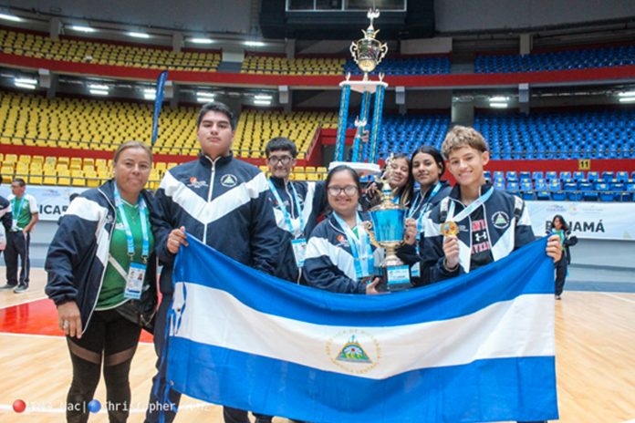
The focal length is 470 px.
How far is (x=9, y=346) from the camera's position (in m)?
3.92

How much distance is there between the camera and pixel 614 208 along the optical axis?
10.6 m

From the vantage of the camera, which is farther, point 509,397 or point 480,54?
point 480,54

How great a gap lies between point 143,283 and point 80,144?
16162 millimetres

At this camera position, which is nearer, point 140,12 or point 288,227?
point 288,227

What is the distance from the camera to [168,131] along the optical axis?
18406 mm

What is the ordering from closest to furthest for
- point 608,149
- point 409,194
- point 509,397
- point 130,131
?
1. point 509,397
2. point 409,194
3. point 608,149
4. point 130,131

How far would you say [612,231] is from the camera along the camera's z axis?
35.0 ft

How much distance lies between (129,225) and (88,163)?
589 inches

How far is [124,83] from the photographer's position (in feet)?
66.2

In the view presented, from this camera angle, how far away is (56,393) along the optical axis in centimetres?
293

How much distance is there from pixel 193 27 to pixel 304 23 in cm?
575

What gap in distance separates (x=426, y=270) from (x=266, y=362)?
2.65 ft

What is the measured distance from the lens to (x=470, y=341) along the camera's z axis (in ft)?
6.15

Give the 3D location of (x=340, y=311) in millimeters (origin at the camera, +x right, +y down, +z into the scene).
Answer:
(95, 407, 1899)

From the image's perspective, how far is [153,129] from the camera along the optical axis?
1585cm

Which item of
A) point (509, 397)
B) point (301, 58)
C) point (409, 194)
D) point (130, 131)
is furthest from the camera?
point (301, 58)

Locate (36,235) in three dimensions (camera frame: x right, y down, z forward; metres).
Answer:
(-7.09, 0.61, 11.73)

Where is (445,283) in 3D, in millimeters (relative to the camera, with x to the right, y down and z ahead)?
(515, 288, 1872)

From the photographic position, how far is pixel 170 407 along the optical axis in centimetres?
200

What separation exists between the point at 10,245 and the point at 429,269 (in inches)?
254

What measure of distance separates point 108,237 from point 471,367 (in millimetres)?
1592

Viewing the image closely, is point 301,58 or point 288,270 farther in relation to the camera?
point 301,58
